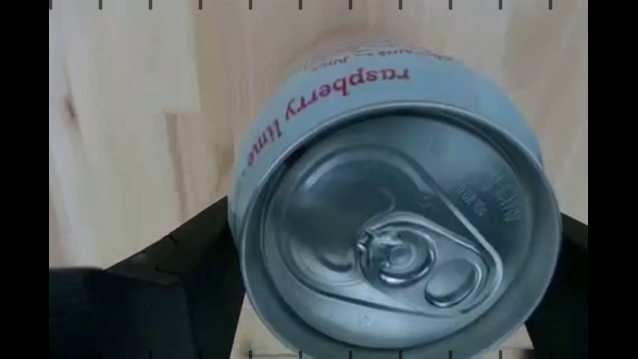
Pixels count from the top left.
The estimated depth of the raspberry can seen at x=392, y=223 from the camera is 8 centimeters.
